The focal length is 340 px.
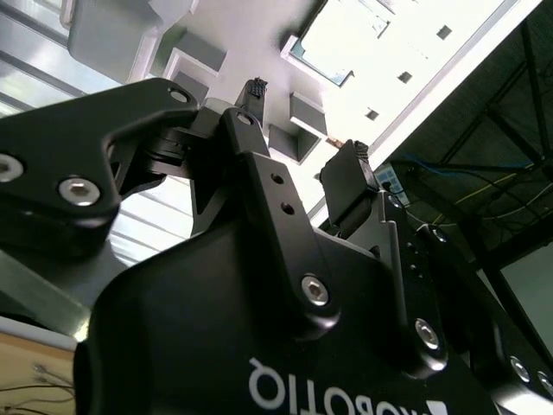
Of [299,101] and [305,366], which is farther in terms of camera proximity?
[299,101]

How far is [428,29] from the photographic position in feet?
0.836

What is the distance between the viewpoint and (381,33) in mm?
241

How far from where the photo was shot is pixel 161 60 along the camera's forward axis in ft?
0.885

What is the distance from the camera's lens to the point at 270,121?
0.304 meters

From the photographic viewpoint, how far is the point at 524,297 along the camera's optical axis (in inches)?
43.93

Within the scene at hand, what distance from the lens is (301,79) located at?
27.9 cm

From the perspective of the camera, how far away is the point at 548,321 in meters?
1.044

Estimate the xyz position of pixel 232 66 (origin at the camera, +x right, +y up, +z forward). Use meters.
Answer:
(-0.033, 0.111, 0.271)

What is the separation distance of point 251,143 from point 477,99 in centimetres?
123.2

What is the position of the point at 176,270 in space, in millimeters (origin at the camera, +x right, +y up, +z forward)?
(-19, -12, 66)

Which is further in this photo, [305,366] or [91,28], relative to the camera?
[91,28]

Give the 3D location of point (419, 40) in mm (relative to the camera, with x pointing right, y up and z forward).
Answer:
(111, 127, 260)

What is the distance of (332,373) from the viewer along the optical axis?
6.6 centimetres

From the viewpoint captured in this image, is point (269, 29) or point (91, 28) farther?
point (269, 29)

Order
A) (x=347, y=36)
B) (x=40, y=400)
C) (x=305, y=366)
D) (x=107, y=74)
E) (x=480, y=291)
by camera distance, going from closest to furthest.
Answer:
(x=305, y=366) → (x=480, y=291) → (x=107, y=74) → (x=347, y=36) → (x=40, y=400)

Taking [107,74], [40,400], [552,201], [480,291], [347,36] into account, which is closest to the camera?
[480,291]

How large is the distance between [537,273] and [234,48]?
50.60 inches

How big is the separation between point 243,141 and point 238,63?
0.625 ft

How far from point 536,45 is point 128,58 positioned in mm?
1255

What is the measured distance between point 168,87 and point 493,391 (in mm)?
125

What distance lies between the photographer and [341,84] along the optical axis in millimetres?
264

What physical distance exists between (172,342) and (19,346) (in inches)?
42.59
